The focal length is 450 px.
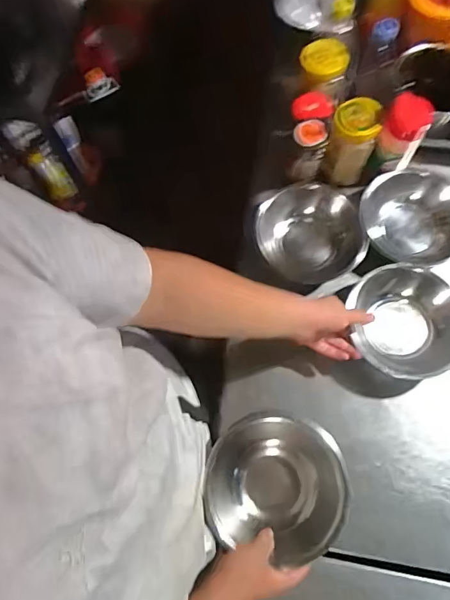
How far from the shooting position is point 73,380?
0.276 meters

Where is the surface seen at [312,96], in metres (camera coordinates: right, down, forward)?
(0.156, -0.365, 0.794)

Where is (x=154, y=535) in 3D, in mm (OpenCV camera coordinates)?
(-56, 188, 356)

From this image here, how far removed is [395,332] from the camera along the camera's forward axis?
2.479ft

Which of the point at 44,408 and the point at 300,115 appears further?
the point at 300,115

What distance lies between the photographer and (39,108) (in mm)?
1064

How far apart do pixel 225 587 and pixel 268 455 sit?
17.9cm

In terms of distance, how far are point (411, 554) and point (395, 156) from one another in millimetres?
637

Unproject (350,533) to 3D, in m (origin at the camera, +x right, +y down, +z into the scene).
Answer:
(0.189, 0.351, 0.674)

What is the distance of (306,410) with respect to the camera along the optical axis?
734mm

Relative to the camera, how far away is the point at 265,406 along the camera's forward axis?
0.737 metres

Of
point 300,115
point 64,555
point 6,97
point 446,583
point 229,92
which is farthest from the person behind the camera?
point 229,92

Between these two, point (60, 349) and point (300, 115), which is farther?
point (300, 115)

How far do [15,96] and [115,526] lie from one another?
1.057 m

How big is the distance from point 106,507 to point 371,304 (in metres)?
0.594

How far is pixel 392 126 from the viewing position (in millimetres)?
726

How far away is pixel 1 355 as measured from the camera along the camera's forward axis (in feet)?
0.789

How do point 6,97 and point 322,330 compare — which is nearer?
point 322,330

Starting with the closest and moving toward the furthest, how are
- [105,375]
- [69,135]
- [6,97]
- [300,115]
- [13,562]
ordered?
[13,562] → [105,375] → [300,115] → [6,97] → [69,135]

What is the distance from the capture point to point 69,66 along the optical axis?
143.1 centimetres

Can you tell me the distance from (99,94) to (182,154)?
33.8 centimetres

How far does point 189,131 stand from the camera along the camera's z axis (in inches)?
57.03

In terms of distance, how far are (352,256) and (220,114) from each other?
812 mm
